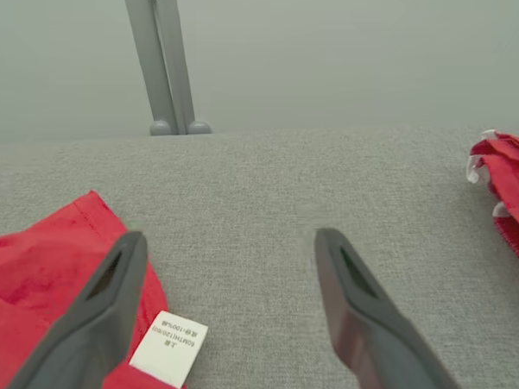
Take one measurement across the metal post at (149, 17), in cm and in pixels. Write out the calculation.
True span ≈ 7.7 cm
Edge pixels: (130, 22), (178, 11)
Span in pixels = √((178 − 130)² + (22 − 11)²) = 49 px
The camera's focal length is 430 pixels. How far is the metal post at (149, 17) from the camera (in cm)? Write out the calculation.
Depth = focal length × true span ÷ span in pixels = 430 × 7.7 ÷ 49 = 67.6 cm
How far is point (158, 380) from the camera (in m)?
0.191
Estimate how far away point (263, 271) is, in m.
0.256
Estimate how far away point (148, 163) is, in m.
0.382
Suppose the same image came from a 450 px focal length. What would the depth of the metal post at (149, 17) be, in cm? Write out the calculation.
Depth = focal length × true span ÷ span in pixels = 450 × 7.7 ÷ 49 = 70.7 cm
